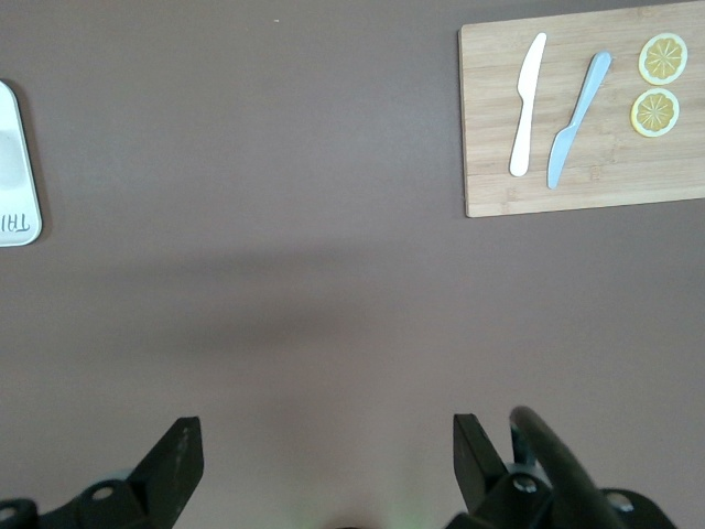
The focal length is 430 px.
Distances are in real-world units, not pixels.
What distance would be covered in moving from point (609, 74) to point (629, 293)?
0.965 feet

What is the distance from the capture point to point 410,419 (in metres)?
0.631

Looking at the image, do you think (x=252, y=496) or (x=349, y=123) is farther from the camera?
(x=252, y=496)

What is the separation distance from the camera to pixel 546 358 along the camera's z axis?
611 millimetres

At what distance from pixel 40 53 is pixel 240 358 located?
482 millimetres

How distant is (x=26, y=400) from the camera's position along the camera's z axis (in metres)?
0.636

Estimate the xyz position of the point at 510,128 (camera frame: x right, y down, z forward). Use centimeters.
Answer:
(20.1, -17.9, 55.0)

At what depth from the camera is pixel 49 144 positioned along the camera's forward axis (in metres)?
0.570

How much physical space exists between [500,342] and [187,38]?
58.7 cm

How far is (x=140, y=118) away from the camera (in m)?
0.562

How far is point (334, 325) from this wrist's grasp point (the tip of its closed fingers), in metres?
0.445

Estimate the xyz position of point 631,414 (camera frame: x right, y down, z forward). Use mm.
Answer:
(410, 220, 626)

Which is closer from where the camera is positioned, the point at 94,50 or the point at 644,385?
the point at 94,50

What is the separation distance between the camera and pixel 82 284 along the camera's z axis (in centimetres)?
60.4

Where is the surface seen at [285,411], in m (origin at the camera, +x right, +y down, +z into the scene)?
(-0.103, 0.216, 0.632)

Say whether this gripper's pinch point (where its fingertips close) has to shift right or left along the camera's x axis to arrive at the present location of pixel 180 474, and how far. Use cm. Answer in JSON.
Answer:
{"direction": "left", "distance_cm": 4.3}

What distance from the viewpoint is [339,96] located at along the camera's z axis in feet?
1.812

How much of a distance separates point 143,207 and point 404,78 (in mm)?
391

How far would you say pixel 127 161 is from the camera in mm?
572

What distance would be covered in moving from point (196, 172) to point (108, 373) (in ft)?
1.073

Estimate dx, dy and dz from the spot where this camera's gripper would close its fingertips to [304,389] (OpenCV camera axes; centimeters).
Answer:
(-6.4, 12.1, 46.2)

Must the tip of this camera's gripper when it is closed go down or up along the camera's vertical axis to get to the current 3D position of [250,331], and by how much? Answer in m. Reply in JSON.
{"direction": "down", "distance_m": 0.033}

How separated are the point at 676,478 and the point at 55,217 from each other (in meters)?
0.989

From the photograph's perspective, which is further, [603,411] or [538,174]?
[603,411]

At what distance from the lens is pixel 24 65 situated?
551mm
